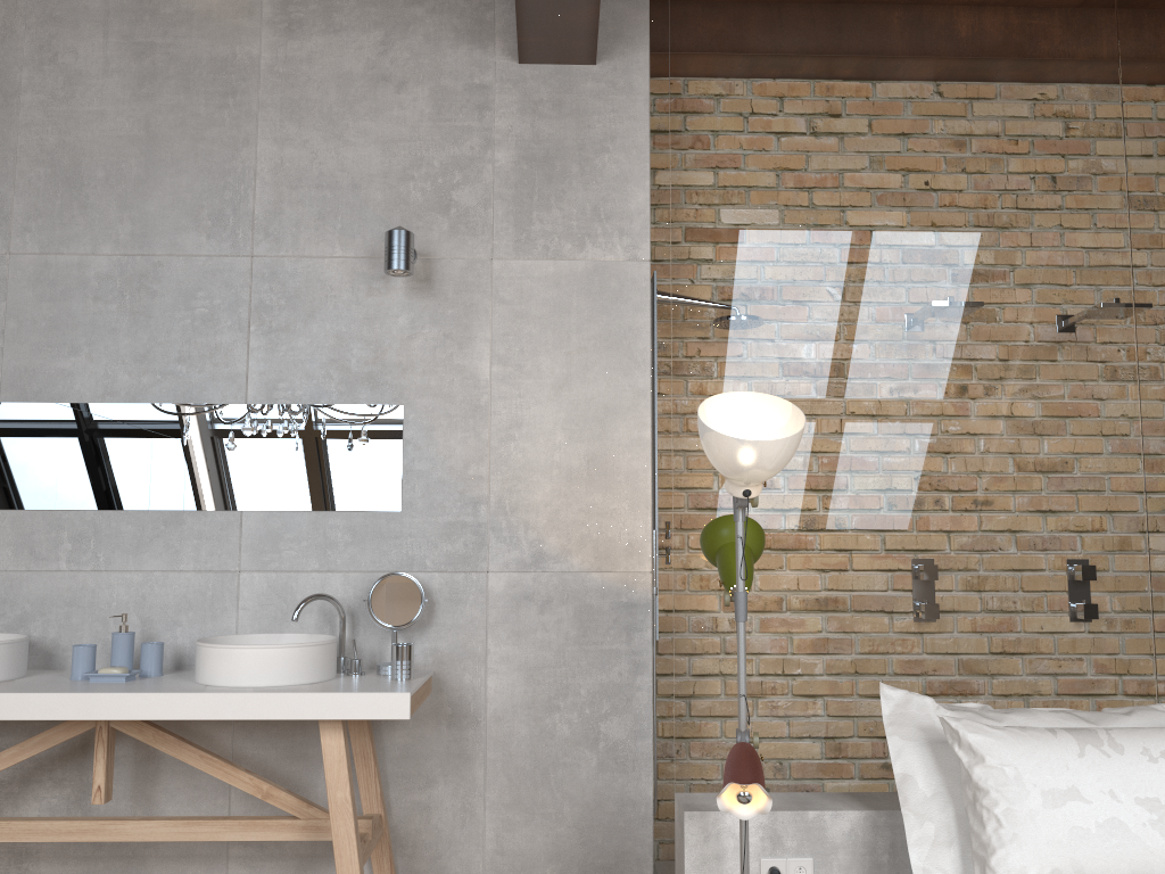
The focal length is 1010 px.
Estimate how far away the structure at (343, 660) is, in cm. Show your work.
Endpoints: (300, 601), (363, 672)
Real size ~ 31.8 cm
Size in the image = sqrt((363 - 300)**2 + (672 - 601)**2) = 95 px
Depth = focal length * real size / size in the image = 1010 * 31.8 / 95 = 338.1 cm
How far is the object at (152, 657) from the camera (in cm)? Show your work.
Endpoints: (152, 641), (152, 677)
Real size ~ 11.8 cm
Size in the image = 677 - 641 = 36 px
Depth = focal length * real size / size in the image = 1010 * 11.8 / 36 = 331.1 cm
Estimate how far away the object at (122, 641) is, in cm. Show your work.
Endpoints: (125, 612), (121, 666)
Real size ~ 17.9 cm
Size in the image = sqrt((125 - 121)**2 + (666 - 612)**2) = 54 px
Depth = focal length * real size / size in the image = 1010 * 17.9 / 54 = 334.8 cm
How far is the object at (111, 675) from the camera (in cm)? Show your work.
Endpoints: (84, 674), (139, 674)
Real size ~ 17.5 cm
Size in the image = 139 - 84 = 55 px
Depth = focal length * real size / size in the image = 1010 * 17.5 / 55 = 321.4 cm
